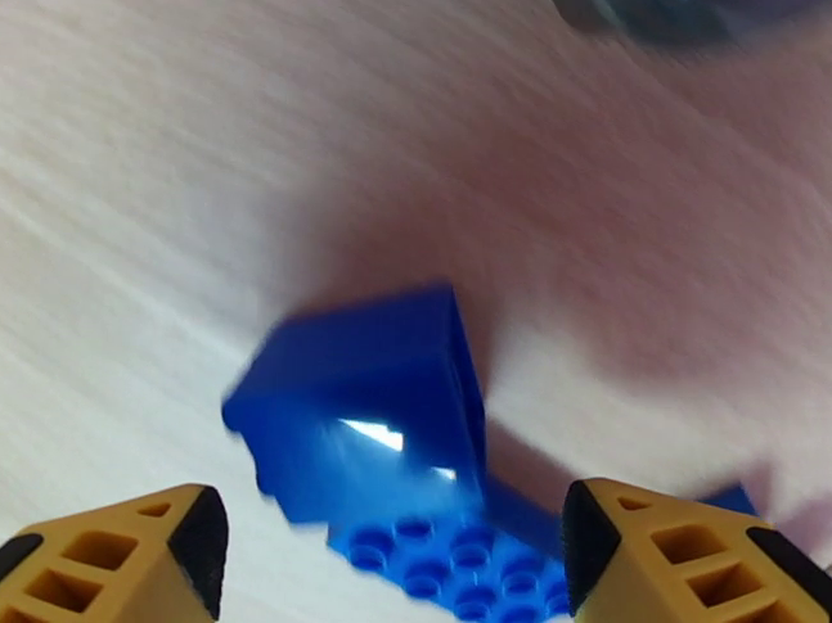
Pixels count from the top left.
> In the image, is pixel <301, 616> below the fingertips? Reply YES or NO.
YES.
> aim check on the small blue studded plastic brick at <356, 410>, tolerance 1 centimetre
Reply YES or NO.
NO.
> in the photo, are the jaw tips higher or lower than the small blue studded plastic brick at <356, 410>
Lower.
